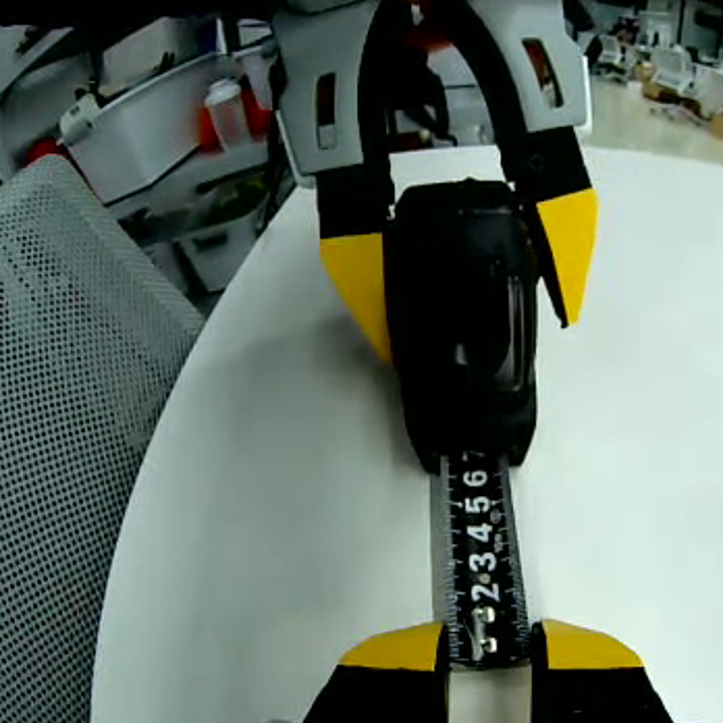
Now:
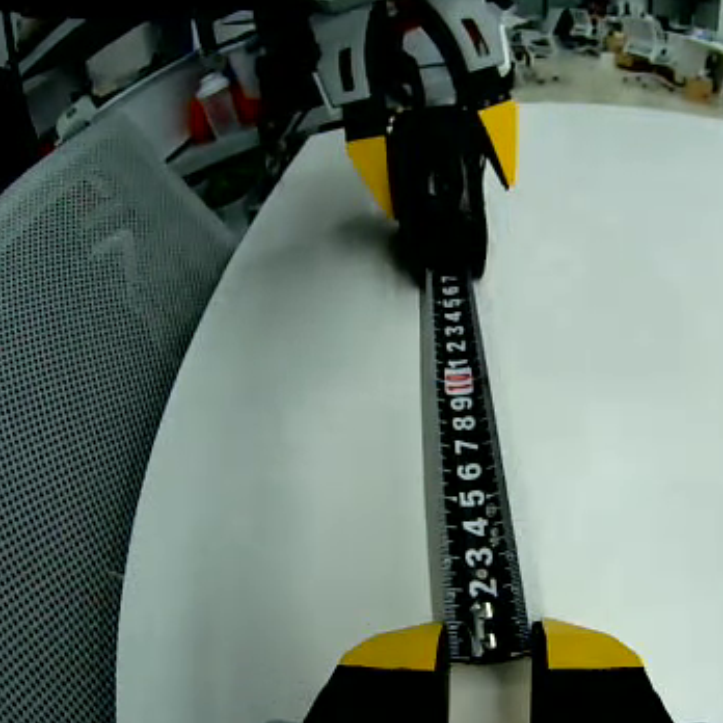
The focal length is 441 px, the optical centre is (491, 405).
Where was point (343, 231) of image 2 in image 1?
[332, 334]
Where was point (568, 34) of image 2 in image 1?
[596, 60]
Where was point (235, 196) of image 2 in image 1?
[244, 210]
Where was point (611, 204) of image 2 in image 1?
[681, 320]
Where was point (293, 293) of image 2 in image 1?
[256, 439]
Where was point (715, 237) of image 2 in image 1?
out of view
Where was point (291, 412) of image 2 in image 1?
[254, 648]
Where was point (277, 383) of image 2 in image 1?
[233, 595]
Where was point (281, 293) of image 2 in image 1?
[241, 435]
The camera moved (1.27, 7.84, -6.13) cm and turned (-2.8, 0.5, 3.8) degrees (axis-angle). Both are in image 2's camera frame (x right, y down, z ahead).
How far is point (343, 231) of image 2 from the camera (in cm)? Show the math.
In image 1: (332, 334)
Lens distortion: too large to triangulate
Depth ~ 27.1 cm
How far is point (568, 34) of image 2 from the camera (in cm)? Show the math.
In image 1: (596, 60)
Lens distortion: too large to triangulate
Depth ~ 315.9 cm
